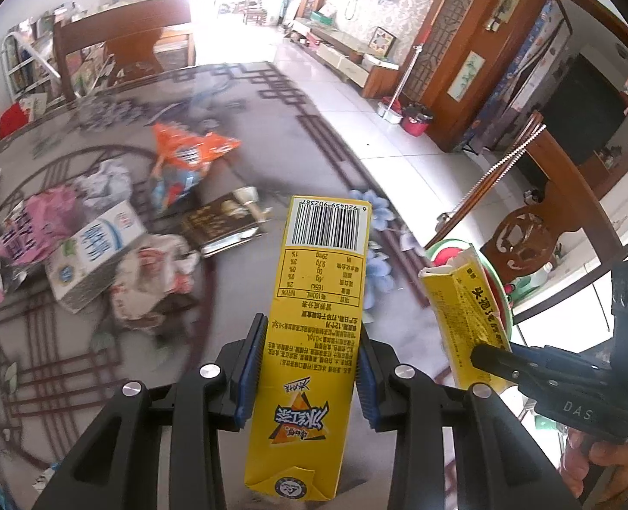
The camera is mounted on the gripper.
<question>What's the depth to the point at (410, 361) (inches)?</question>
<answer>9.5</answer>
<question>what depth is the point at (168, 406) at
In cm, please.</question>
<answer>6.1</answer>
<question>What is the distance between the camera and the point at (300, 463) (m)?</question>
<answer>0.075</answer>
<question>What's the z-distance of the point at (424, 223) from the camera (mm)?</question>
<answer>1466</answer>
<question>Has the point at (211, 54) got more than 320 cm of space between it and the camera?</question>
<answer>no</answer>
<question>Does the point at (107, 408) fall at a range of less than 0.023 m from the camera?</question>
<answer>no</answer>
